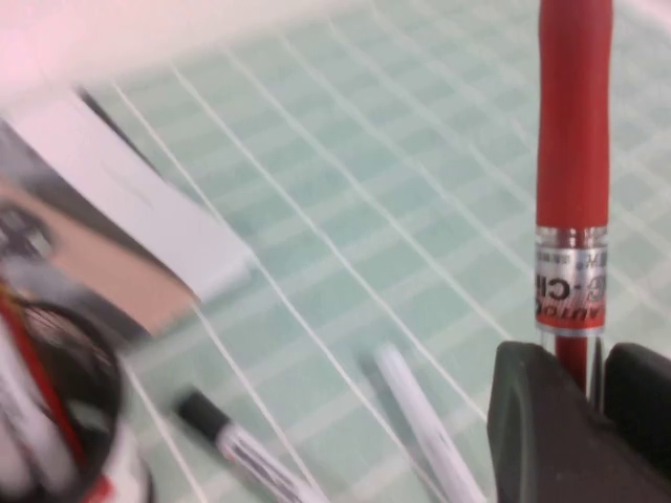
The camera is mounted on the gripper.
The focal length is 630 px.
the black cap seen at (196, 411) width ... 14 millimeters.
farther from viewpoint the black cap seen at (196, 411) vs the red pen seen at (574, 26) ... The black cap.
